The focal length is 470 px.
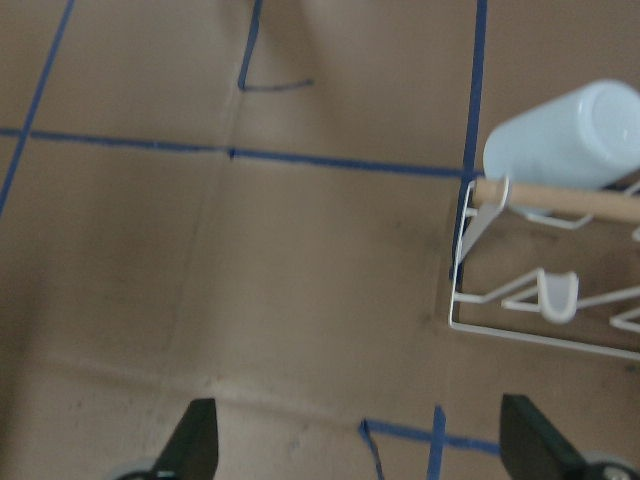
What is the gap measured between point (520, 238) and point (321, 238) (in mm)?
179

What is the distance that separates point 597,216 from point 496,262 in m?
0.17

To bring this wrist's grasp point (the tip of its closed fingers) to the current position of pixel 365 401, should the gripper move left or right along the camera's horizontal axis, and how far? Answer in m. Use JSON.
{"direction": "right", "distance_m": 0.026}

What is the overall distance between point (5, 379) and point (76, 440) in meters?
0.10

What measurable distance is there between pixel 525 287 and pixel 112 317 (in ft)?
1.27

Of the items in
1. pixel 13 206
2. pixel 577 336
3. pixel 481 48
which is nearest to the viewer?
pixel 577 336

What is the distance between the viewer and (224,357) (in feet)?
1.41

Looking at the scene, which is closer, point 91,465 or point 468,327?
point 468,327

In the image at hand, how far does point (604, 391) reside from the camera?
1.231 ft

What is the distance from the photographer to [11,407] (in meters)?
0.45

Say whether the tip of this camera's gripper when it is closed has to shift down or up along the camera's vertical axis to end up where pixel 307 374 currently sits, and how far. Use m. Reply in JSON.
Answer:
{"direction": "down", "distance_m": 0.062}

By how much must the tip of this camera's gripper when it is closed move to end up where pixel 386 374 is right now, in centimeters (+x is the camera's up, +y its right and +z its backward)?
(-5.9, 4.4, -24.4)

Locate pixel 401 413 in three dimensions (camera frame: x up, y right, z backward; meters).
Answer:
(-0.147, 0.067, -0.395)

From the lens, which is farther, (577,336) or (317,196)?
(317,196)

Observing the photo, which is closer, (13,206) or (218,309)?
(218,309)

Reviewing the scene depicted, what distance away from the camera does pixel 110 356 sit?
0.45 m

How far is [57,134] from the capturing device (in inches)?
20.45

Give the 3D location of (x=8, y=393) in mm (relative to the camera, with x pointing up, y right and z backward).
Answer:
(-151, -309, -456)

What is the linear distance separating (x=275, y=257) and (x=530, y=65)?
0.31m

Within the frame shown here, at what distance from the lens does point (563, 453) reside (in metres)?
0.11

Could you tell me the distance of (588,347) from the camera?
0.38 meters

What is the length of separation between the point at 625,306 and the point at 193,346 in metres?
0.38

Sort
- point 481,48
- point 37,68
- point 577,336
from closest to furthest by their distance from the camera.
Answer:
1. point 577,336
2. point 481,48
3. point 37,68

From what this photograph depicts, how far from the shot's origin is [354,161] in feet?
1.50

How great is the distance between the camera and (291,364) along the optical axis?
419 millimetres

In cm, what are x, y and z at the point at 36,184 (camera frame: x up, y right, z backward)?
(6.1, -31.3, -50.8)

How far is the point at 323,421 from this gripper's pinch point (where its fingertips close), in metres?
0.26
